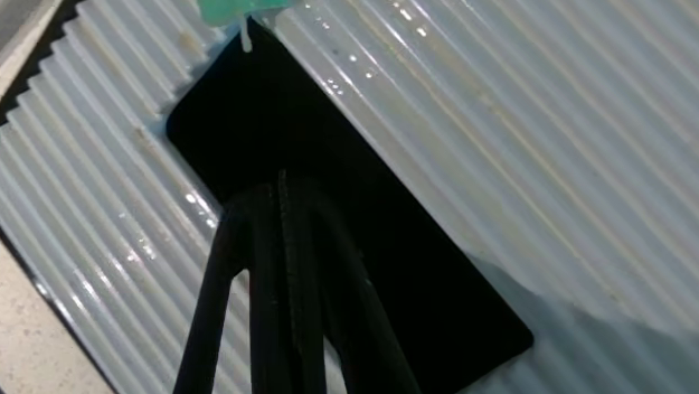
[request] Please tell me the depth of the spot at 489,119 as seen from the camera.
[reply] approximately 11.0 cm
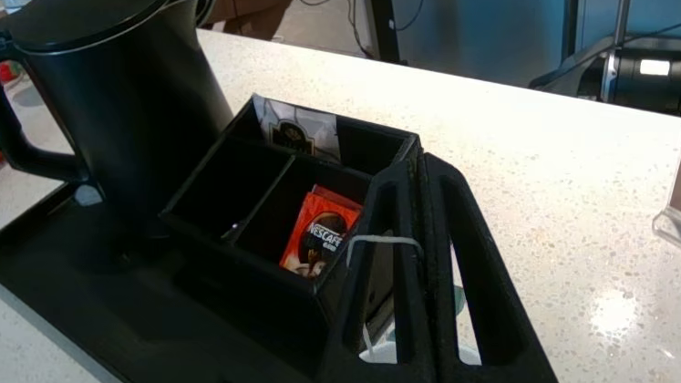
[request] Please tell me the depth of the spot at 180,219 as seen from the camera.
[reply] approximately 43.2 cm
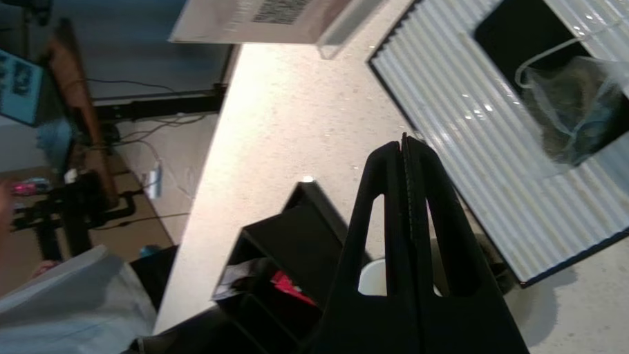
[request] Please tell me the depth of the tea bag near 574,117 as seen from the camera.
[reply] approximately 15.2 cm
